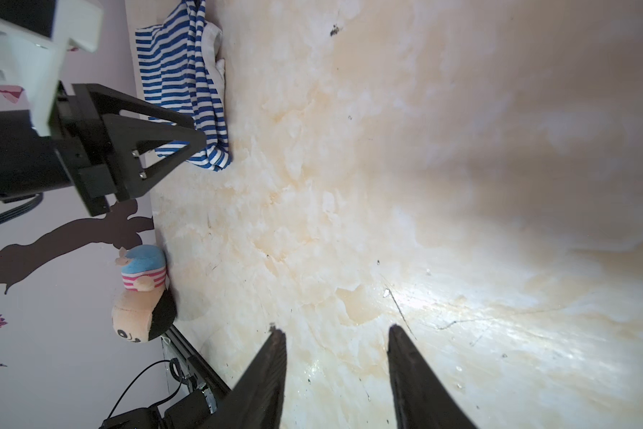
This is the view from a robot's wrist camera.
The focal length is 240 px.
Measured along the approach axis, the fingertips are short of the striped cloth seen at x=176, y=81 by 0.296 m.
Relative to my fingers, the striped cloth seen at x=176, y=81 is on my left.
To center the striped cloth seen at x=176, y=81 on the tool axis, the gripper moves 0.208 m to the left and 0.077 m up.
